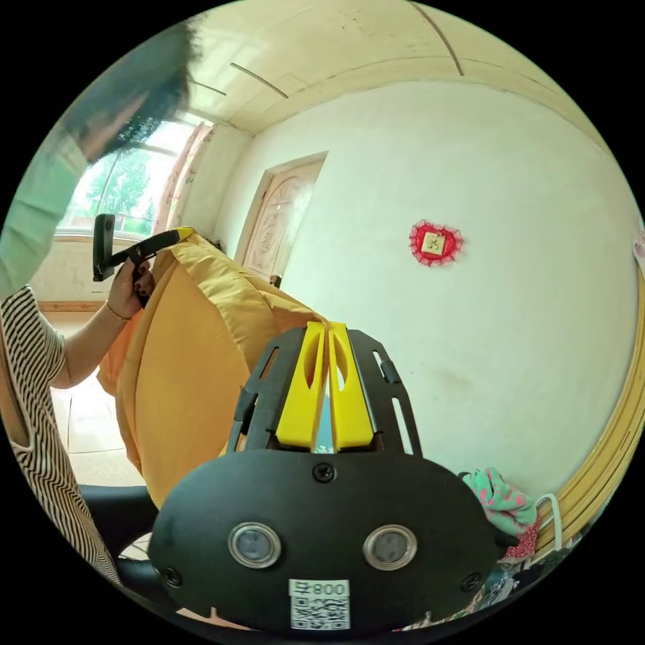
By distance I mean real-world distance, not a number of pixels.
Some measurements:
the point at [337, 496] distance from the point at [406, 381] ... 935 mm
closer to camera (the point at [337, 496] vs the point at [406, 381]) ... the point at [337, 496]
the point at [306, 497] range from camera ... 38 mm
